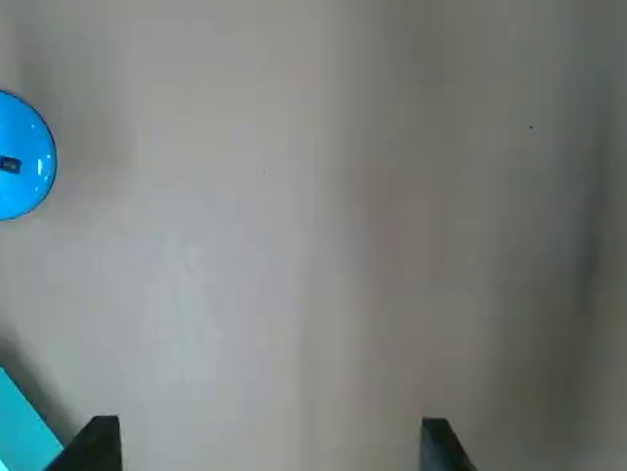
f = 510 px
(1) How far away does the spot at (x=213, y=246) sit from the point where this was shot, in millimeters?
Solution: 579
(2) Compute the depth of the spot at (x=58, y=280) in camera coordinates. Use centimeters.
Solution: 57.7
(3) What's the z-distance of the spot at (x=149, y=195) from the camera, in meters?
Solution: 0.569
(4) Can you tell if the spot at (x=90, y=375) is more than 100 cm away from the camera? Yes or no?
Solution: No.
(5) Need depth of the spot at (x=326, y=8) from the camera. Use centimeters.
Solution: 55.0
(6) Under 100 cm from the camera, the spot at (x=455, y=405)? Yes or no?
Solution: Yes.
